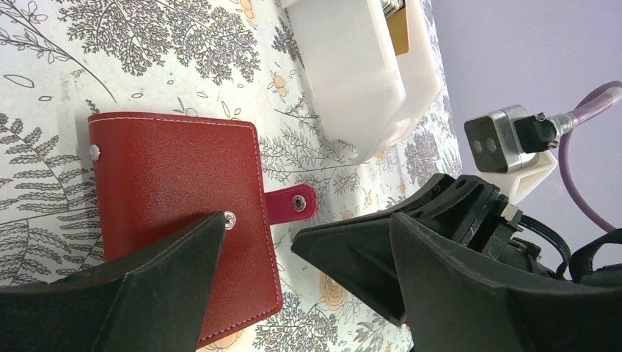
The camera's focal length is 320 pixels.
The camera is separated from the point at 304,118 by 10.3 inches.
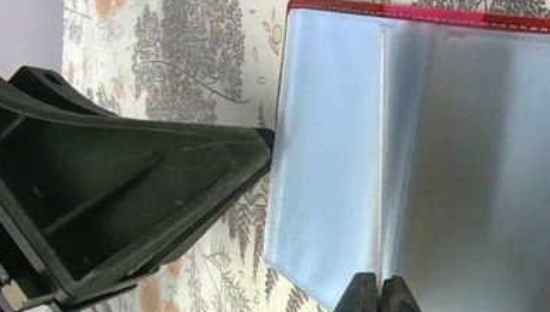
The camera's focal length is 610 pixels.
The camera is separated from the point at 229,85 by 11.5 inches.
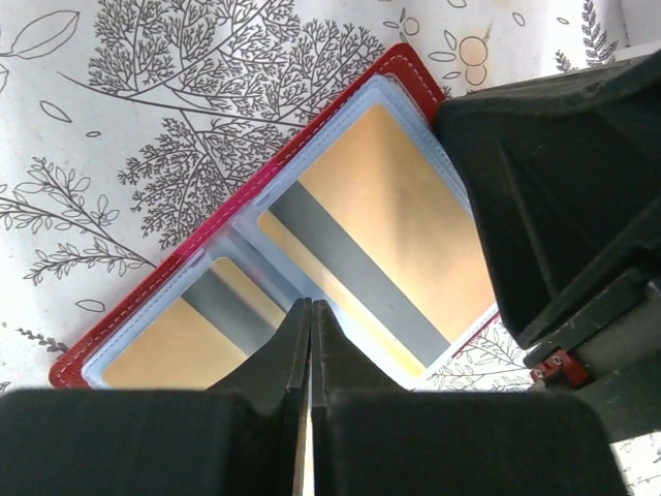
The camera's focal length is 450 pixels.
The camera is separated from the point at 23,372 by 5.5 inches.
